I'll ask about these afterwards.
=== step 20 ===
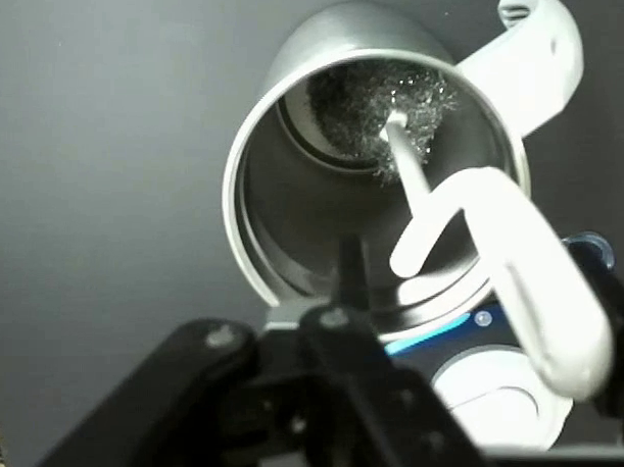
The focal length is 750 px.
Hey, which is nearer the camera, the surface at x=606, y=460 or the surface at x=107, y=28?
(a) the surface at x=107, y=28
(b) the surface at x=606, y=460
b
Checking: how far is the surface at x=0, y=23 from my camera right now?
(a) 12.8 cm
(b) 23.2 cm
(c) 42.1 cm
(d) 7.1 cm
c
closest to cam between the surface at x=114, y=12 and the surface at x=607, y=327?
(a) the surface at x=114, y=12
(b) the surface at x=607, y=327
b
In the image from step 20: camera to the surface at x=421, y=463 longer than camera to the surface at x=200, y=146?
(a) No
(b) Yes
a
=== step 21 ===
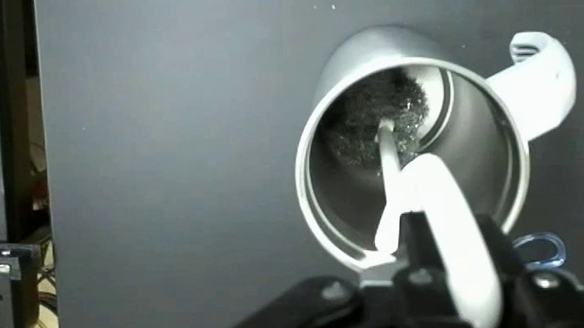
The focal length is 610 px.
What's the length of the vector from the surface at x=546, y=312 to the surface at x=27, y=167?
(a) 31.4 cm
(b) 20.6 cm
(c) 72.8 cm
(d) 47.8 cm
d
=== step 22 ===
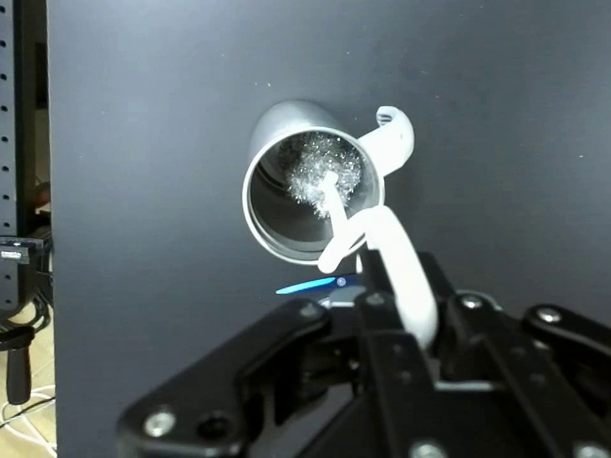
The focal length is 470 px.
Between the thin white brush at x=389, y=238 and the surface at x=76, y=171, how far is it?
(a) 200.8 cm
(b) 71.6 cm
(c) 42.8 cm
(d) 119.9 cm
c
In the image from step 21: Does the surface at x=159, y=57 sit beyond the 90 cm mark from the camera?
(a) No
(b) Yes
a
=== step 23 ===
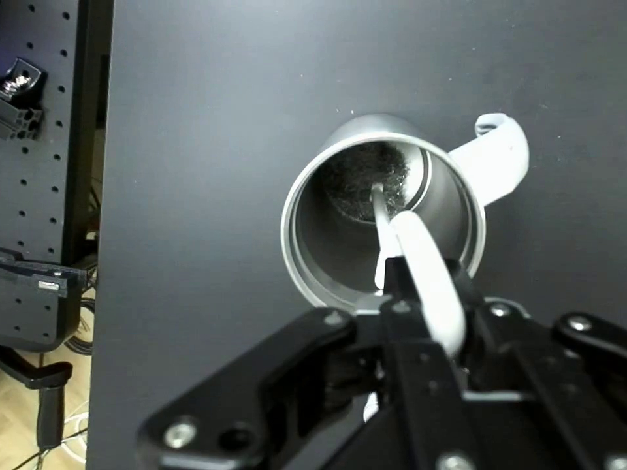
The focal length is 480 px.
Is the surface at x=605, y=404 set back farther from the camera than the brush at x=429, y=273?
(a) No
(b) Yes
a
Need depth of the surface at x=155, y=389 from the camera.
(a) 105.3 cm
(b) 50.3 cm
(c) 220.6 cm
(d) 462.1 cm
b
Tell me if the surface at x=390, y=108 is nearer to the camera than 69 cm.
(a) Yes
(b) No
a
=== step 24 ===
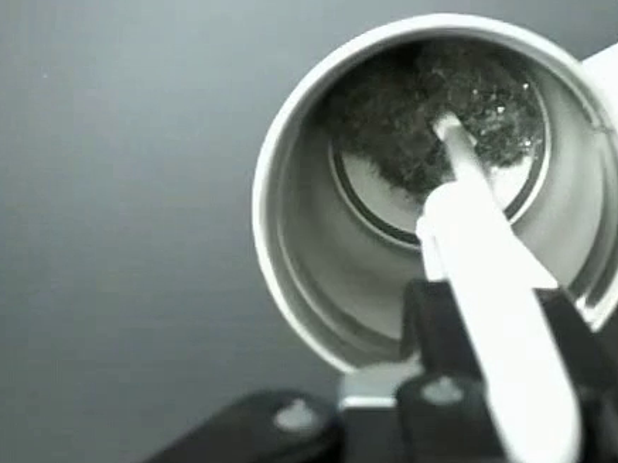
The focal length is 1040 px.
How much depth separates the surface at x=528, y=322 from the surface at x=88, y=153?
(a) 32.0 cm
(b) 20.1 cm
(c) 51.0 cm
a
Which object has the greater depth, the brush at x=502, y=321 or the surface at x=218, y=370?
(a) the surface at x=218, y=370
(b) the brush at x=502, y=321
a
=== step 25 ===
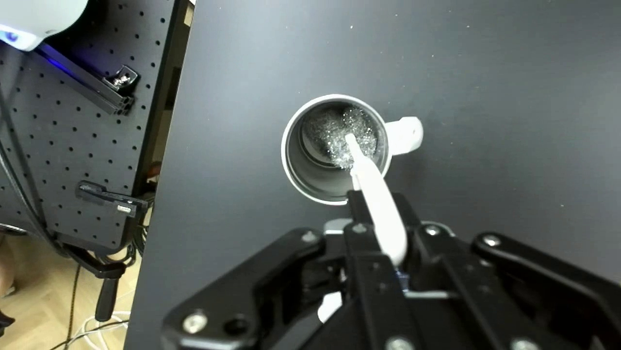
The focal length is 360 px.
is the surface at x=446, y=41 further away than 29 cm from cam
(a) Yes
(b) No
a
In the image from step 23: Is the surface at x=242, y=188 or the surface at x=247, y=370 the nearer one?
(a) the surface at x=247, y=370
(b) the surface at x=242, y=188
a
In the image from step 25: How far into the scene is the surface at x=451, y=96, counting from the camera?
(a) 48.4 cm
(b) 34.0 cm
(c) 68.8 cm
a
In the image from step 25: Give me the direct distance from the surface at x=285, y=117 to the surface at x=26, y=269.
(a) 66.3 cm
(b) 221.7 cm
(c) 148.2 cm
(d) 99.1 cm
c
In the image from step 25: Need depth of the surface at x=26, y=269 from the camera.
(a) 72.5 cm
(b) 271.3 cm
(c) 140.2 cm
c
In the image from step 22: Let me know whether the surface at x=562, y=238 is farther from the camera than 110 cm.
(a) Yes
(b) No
b
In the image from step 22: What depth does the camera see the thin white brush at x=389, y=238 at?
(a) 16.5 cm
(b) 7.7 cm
a
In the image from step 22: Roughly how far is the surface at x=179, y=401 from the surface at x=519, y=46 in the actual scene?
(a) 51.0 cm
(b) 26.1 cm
a
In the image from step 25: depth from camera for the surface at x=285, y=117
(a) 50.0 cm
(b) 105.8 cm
a
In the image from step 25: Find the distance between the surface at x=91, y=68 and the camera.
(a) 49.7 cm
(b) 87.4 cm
a
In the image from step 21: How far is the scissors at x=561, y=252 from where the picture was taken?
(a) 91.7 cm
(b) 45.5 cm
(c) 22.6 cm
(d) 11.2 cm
b
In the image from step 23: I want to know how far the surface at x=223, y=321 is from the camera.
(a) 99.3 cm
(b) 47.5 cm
b
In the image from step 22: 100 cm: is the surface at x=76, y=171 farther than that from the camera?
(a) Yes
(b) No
b
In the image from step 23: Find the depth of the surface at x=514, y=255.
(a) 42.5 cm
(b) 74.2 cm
a
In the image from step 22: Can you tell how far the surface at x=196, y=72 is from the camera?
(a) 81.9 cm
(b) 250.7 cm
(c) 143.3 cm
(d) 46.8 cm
d
